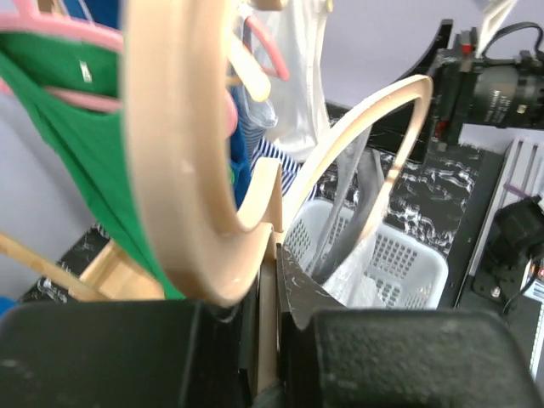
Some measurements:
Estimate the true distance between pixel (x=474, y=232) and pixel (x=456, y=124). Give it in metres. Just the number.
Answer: 0.455
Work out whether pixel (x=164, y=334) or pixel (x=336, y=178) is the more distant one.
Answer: pixel (x=336, y=178)
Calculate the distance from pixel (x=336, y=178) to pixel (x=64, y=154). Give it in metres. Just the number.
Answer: 0.531
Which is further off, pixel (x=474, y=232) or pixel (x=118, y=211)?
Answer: pixel (x=474, y=232)
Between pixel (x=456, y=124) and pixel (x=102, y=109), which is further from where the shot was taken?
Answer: pixel (x=102, y=109)
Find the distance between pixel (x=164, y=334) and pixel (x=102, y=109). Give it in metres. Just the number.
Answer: 0.437
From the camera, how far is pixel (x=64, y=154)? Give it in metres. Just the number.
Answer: 0.489
